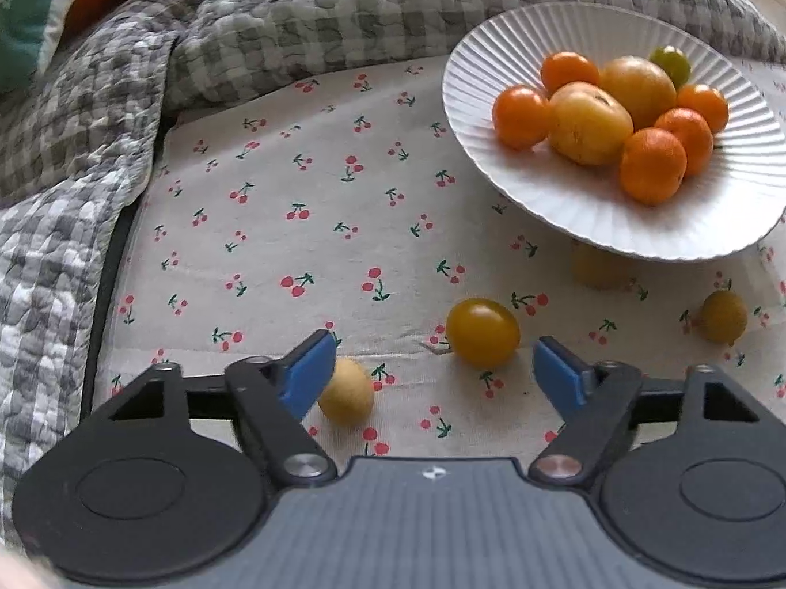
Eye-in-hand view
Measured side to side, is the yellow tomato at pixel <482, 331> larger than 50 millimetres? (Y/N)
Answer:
N.
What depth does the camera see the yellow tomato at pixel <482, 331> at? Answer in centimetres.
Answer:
Close to 17.0 centimetres.
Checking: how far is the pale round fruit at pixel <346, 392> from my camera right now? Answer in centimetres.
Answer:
Roughly 16.2 centimetres from the viewpoint.
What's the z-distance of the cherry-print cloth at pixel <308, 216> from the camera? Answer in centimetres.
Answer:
Roughly 23.2 centimetres from the viewpoint.
